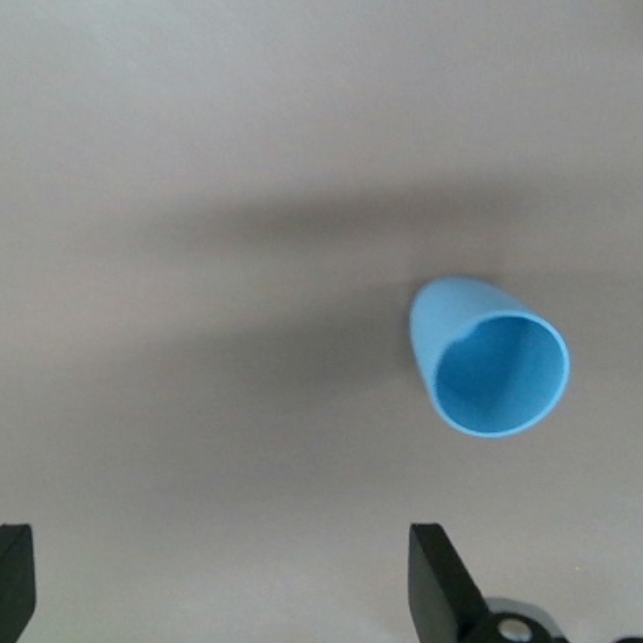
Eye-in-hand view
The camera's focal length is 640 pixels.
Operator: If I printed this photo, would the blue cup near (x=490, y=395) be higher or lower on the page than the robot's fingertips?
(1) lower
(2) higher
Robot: 2
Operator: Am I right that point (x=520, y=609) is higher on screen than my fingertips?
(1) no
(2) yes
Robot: 1
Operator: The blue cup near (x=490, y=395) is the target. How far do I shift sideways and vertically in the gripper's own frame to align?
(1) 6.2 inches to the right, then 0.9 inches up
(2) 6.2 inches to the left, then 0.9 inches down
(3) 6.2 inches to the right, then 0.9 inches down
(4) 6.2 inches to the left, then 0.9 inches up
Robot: 3
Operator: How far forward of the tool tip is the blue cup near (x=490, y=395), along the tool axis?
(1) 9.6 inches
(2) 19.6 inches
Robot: 1
